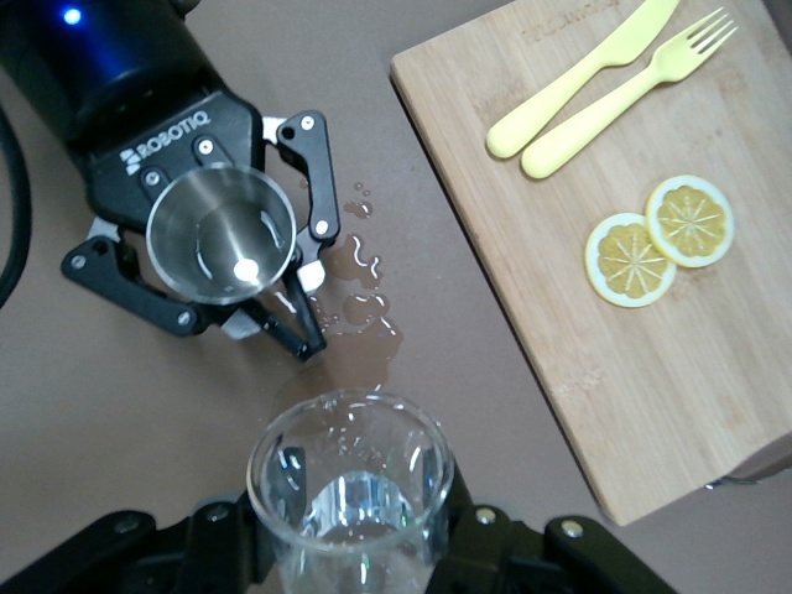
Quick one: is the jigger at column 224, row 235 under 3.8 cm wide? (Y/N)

N

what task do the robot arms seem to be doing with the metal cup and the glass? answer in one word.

pouring

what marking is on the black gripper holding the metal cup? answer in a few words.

white robotiq lettering and logo

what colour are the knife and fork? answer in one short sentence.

the knife and fork are pale yellow.

